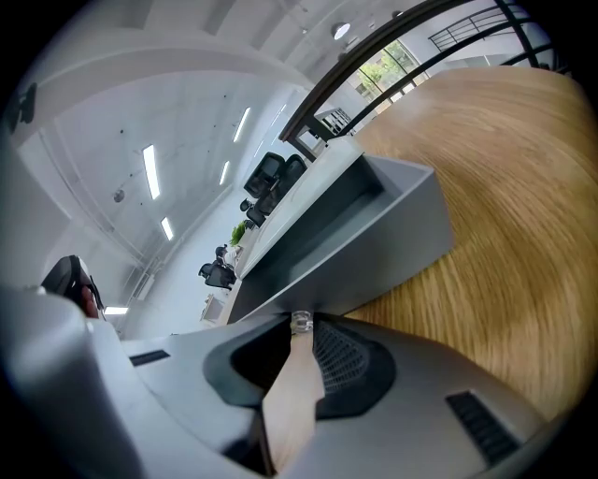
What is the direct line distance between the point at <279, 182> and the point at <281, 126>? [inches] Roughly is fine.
~193 inches
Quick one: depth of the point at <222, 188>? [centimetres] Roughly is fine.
547 centimetres.
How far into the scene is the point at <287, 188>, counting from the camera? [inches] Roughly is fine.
About 39 inches.
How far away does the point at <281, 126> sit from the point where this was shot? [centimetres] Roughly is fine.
415 centimetres, roughly.
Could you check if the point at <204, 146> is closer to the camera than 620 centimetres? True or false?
True
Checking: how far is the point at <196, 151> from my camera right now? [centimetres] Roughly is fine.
The camera is 336 centimetres from the point at <196, 151>.
